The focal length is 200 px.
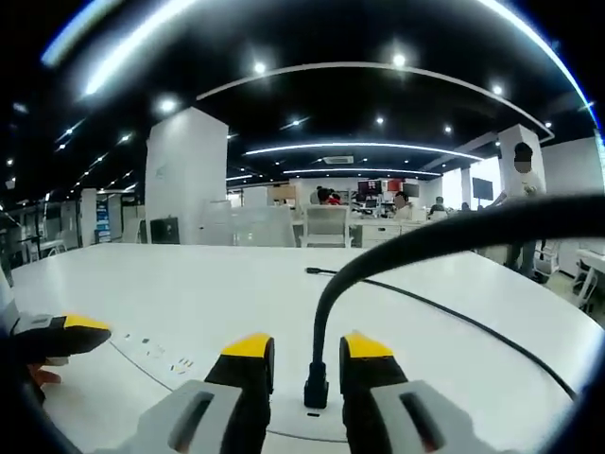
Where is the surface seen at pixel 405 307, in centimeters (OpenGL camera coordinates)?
(14.8, -10.0, -25.7)

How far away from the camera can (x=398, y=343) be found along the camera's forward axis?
18.0 cm

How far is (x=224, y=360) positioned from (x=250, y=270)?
0.385 m

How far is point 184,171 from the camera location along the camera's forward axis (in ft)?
7.184

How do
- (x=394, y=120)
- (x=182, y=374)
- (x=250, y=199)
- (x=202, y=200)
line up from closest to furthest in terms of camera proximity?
(x=182, y=374) → (x=250, y=199) → (x=202, y=200) → (x=394, y=120)

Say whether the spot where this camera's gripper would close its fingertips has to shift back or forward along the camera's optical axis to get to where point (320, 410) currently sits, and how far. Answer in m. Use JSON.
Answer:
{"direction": "back", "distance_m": 0.020}

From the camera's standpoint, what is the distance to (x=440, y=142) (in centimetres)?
387.6

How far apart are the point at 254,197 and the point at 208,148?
1396mm

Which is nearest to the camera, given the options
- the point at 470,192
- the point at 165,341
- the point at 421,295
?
the point at 165,341

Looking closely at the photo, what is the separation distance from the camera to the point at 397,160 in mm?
4971

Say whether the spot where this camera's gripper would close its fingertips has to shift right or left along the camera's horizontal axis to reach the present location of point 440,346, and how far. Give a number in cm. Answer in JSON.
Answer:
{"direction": "right", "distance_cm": 13.7}

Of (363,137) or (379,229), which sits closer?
(379,229)

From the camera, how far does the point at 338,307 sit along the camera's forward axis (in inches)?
10.88

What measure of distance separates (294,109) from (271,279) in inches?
150.49

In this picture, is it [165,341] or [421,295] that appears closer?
[165,341]

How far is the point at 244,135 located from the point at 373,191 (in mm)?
3427

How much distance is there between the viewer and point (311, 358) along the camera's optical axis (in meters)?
0.171

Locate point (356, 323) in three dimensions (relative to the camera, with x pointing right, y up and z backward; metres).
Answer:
(0.066, -0.106, -0.234)

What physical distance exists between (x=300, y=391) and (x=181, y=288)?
1.054 feet

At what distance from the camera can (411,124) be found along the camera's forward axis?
3.387 metres

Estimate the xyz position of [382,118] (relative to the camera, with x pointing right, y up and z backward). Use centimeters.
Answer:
(161.8, 254.5, -340.2)

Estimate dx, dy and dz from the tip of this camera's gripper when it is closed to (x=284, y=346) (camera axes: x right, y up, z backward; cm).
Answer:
(-3.4, -5.9, -6.3)

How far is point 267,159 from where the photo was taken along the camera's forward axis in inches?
197.51

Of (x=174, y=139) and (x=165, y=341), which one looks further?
(x=174, y=139)

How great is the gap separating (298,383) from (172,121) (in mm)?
3377

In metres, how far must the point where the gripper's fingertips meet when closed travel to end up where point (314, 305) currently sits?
0.168

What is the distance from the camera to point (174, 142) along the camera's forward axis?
215.5 centimetres
